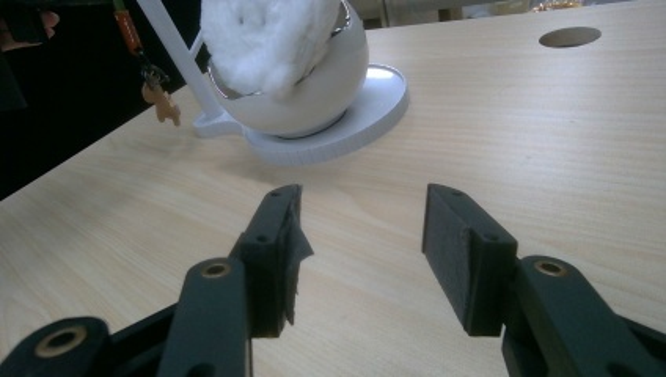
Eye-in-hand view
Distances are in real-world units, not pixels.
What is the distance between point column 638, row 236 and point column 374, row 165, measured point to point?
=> approx. 15.4 cm
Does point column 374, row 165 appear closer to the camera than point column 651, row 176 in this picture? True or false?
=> false
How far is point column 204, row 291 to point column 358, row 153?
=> approx. 22.3 cm
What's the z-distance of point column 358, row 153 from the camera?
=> approx. 27.6 cm
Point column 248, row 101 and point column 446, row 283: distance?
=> approx. 20.9 cm
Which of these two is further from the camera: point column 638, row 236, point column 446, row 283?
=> point column 638, row 236
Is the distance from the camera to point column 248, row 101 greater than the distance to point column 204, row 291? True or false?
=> true
